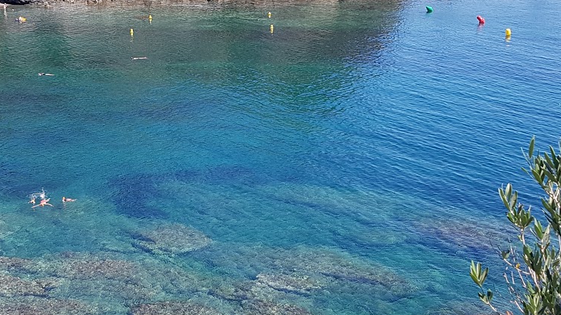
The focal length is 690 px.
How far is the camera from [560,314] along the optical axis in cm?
1024

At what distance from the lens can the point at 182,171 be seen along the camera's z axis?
40548mm

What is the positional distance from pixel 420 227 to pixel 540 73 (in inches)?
1280

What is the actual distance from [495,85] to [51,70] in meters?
37.4

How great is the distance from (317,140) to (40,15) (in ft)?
151

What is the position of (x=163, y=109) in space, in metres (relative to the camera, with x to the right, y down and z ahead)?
(-8.79, -3.60, 51.36)

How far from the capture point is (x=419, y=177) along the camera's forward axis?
40.9m

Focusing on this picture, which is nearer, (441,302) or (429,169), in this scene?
(441,302)

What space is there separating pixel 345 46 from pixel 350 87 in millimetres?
13724

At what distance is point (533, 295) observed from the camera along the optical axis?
979cm

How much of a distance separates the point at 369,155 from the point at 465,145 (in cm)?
664

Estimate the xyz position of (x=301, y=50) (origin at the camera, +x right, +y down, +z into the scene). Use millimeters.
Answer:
(1952, -10458, 69019)

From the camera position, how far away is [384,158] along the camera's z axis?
43751mm

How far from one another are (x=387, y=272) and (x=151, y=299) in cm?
1034

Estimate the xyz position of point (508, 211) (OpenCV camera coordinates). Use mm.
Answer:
(3370, 810, 10564)

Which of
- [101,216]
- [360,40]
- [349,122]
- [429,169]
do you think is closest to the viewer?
[101,216]

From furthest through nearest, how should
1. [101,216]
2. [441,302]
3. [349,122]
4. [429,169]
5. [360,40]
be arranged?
[360,40] → [349,122] → [429,169] → [101,216] → [441,302]

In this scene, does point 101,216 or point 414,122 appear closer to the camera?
point 101,216

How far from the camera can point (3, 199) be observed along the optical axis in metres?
35.5

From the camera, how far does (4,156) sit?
4122 cm

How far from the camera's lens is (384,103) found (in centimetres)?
5468

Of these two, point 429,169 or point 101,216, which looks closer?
point 101,216

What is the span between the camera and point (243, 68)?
6299 cm
